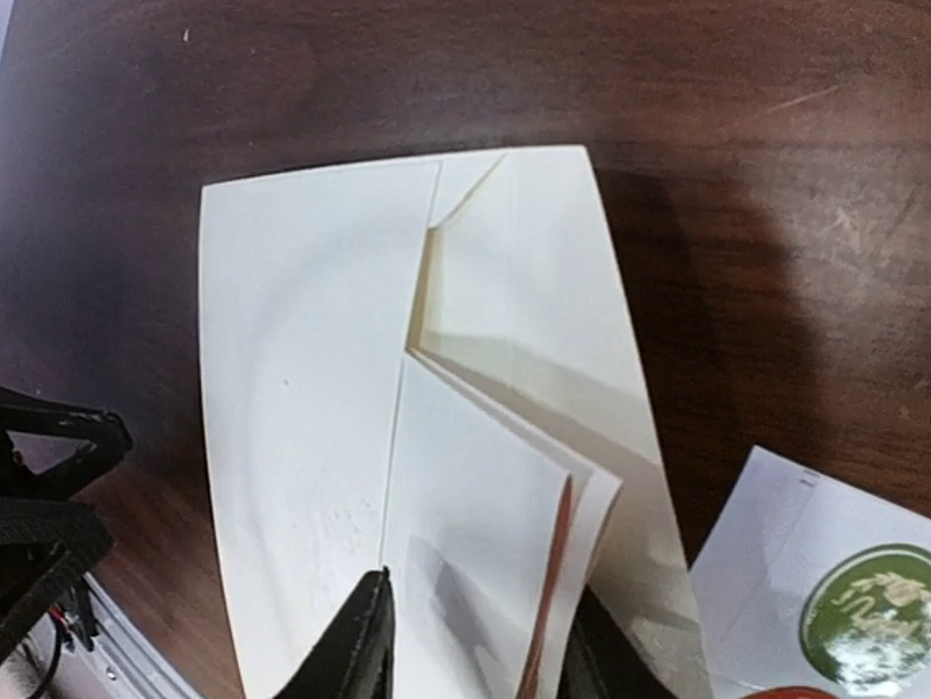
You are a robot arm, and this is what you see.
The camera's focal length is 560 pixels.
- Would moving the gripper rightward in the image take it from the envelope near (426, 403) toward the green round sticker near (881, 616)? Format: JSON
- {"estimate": "yes"}
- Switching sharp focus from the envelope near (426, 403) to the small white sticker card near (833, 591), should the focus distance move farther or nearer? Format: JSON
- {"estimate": "nearer"}
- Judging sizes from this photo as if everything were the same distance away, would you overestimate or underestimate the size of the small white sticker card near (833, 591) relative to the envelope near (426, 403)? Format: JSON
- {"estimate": "overestimate"}
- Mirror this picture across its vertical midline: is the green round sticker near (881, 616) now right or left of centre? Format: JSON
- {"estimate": "left"}
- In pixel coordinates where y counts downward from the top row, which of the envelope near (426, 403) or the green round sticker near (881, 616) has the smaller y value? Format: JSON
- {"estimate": "the envelope"}
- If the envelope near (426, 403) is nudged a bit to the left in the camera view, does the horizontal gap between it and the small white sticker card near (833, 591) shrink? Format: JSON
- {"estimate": "no"}
